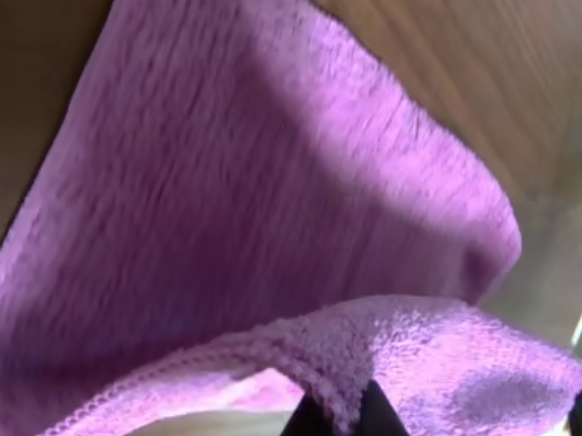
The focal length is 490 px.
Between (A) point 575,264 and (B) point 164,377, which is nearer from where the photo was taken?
(B) point 164,377

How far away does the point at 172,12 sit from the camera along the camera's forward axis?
129mm

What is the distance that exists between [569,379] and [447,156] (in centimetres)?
14.3

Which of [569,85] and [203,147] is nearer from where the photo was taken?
[203,147]

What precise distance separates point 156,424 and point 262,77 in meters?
0.124

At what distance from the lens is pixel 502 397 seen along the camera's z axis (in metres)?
0.219

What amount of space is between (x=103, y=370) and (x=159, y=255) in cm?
3.7

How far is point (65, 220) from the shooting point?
0.128 meters

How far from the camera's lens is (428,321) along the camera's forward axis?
164 mm

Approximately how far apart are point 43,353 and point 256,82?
0.097 meters

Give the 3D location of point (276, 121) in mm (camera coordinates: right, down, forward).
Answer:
(-4, -32, 165)

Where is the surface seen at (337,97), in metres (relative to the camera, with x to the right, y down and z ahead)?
(0.017, -0.044, 0.180)

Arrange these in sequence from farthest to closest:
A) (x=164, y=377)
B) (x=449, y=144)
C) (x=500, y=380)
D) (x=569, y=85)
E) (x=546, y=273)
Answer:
(x=546, y=273)
(x=569, y=85)
(x=449, y=144)
(x=500, y=380)
(x=164, y=377)

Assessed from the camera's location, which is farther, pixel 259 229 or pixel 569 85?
pixel 569 85

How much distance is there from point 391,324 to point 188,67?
0.095m

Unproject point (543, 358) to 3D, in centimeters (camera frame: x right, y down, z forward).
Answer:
(13.0, 7.2, 24.1)

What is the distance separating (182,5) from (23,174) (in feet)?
0.187

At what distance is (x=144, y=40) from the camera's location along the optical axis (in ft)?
0.417

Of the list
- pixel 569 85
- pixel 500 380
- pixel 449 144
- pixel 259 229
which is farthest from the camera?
pixel 569 85

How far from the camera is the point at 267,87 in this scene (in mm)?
158

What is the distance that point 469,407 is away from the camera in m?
0.201

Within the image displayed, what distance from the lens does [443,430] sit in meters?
0.187

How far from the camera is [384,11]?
7.27 inches
